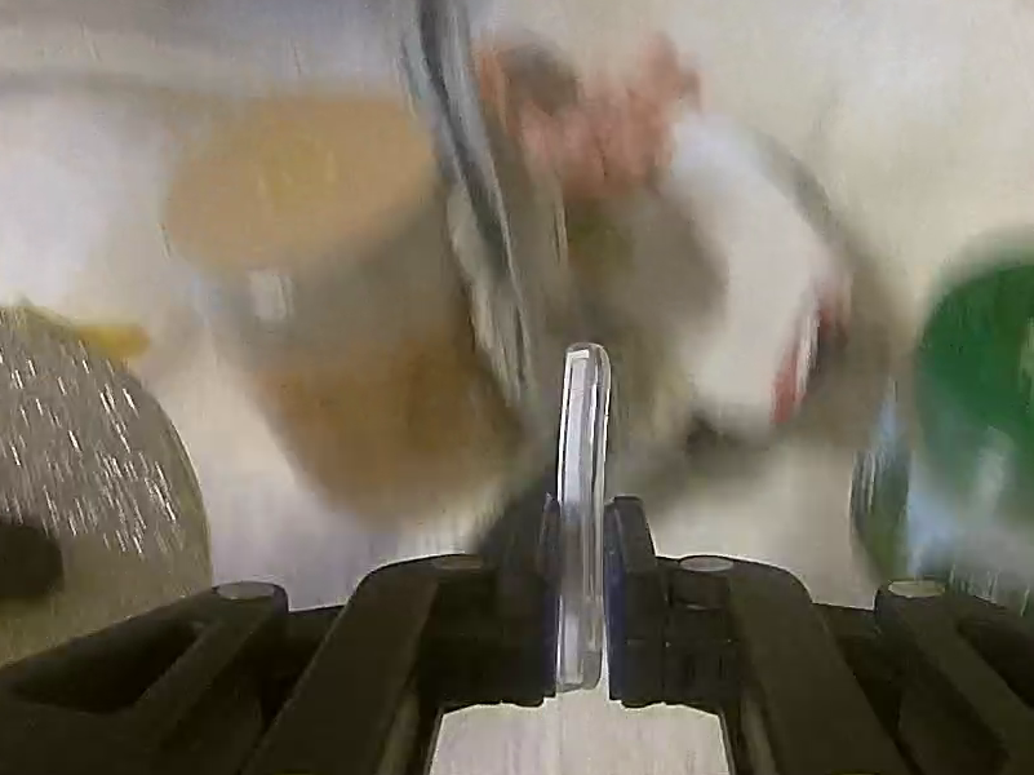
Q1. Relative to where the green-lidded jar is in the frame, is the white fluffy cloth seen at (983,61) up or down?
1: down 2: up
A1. 2

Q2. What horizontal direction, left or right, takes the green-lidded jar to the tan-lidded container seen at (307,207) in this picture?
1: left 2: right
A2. 1

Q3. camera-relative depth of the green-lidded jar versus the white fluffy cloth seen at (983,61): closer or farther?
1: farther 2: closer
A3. 2

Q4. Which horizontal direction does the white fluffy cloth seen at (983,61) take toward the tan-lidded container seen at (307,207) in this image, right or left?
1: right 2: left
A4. 2

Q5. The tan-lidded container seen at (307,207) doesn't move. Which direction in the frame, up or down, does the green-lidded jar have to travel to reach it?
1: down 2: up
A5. 2

